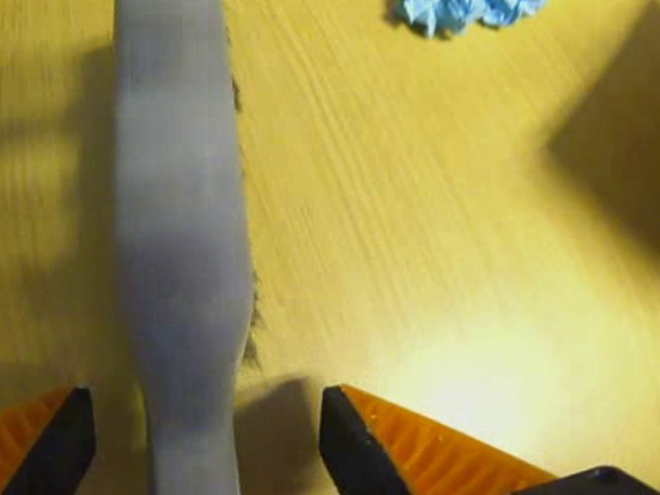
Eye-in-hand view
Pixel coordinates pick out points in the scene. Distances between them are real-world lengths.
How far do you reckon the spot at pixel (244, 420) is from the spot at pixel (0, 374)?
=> Estimated: 8.6 centimetres.
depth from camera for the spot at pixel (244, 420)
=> About 16.3 centimetres.
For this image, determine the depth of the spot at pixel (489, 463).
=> It's 11.0 centimetres away.
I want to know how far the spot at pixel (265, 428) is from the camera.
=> Its depth is about 16.5 centimetres.
